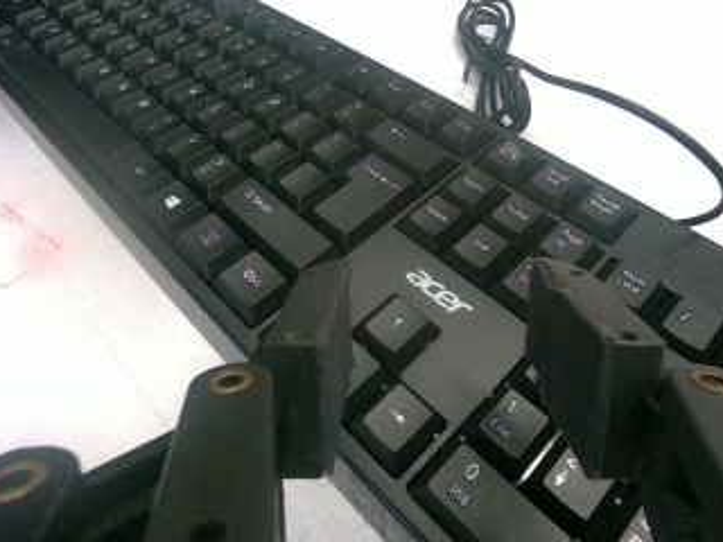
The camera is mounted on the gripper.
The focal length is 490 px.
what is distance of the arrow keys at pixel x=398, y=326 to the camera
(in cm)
13.9 cm from the camera.
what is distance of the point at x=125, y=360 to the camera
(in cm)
16.2 cm from the camera.
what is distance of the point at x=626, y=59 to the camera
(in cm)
24.8 cm from the camera.
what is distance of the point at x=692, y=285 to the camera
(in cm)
13.9 cm from the camera.
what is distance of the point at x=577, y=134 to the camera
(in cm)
21.3 cm from the camera.
